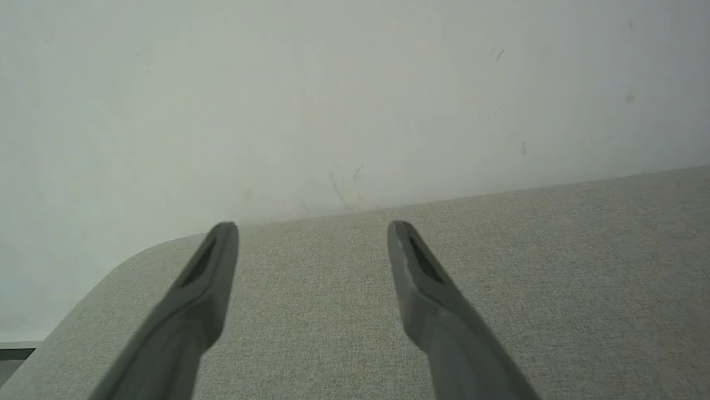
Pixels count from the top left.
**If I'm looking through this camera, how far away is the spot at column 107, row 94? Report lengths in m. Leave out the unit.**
0.490

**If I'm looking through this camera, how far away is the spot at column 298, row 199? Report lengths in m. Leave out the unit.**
0.575

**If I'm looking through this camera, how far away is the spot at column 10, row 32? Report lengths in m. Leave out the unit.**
0.446

